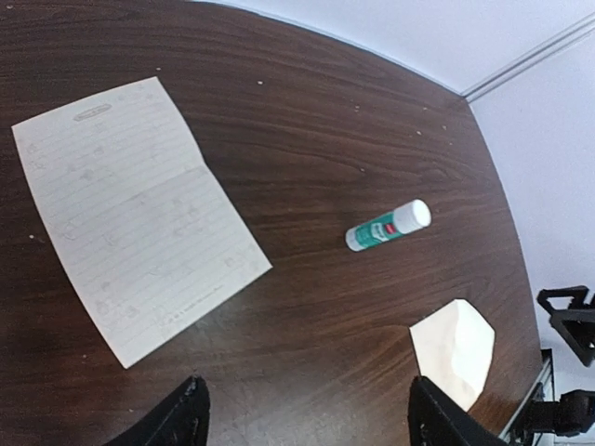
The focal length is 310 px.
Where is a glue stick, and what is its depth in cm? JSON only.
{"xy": [410, 217], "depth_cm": 24.7}
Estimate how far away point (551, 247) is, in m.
0.590
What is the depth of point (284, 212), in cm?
28.2
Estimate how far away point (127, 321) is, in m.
0.185
